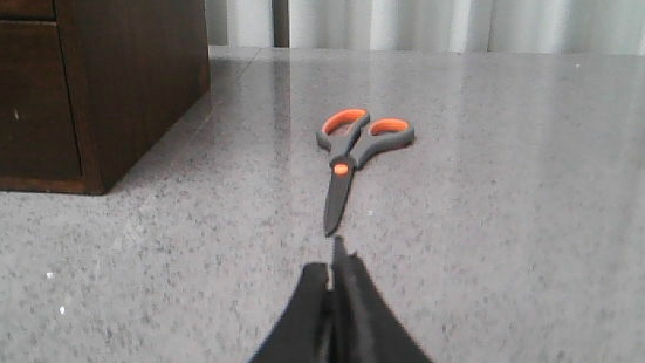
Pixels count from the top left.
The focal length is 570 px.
### Which way across the photo must the drawer at (13, 114) be dragged so that it reaches the scissors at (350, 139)? Answer right or left.
Right.

### Is 30 inches of forward travel enough to carry the fingertips beyond the point where they line up with the scissors?
Yep.

